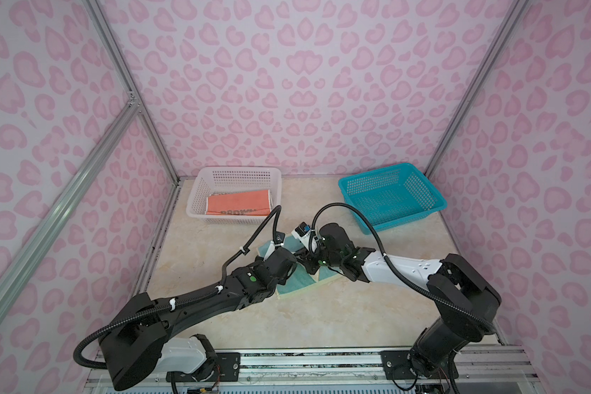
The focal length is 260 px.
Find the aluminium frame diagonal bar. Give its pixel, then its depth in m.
(131, 107), 0.908 m
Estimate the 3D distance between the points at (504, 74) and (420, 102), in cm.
24.3
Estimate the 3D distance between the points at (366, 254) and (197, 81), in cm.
79.7
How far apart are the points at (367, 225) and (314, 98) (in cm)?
54.1
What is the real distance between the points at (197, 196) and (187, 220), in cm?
12.0
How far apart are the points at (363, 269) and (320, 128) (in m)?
0.64
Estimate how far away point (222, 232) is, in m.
1.04
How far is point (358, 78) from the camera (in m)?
0.93
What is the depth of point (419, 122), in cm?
105.7
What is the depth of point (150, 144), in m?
1.07
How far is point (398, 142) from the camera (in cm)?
112.7
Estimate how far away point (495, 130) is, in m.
0.87
